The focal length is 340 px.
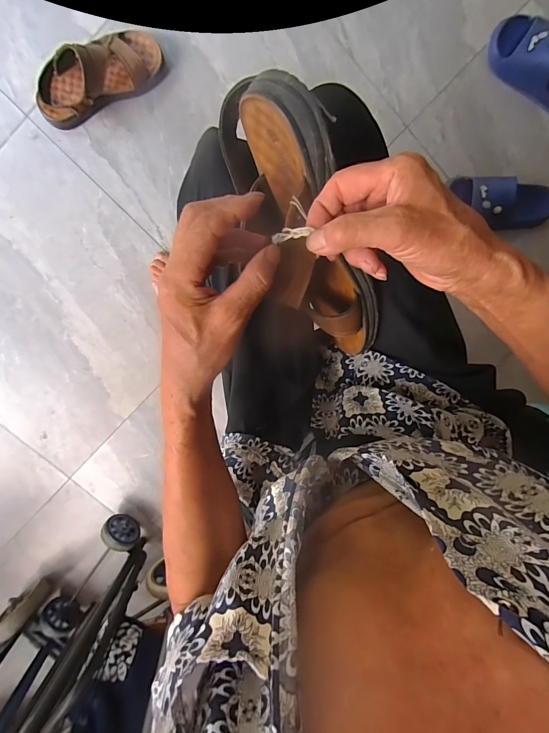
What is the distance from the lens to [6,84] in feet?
2.463

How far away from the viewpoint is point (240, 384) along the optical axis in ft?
1.317

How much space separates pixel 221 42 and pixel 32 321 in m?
0.782

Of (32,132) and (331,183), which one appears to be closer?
(331,183)

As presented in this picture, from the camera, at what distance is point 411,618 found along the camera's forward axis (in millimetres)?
198

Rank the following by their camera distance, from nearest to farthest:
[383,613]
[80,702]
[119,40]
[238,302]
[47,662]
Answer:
[383,613] < [238,302] < [80,702] < [119,40] < [47,662]

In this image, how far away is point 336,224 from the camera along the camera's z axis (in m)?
0.254

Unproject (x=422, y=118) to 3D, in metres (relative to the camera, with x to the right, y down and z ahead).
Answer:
(0.353, -0.589, 0.811)

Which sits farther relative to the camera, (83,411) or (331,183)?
(83,411)

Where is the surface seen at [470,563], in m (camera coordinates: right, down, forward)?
(0.112, 0.112, 0.194)

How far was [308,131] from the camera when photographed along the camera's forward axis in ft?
0.872

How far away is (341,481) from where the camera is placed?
13.53 inches

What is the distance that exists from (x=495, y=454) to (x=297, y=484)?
22.1 centimetres

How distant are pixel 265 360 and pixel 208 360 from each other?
121mm

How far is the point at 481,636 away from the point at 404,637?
3.9 centimetres

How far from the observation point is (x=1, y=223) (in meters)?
0.795

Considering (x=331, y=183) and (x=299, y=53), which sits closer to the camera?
(x=331, y=183)

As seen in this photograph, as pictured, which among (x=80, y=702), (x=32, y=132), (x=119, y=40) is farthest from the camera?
(x=32, y=132)

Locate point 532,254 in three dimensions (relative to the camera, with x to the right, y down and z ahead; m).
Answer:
(0.676, -0.293, 0.892)

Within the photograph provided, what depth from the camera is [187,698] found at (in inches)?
8.24

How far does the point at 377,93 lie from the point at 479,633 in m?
1.005

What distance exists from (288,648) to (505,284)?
0.914ft

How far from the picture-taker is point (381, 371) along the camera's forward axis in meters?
0.425
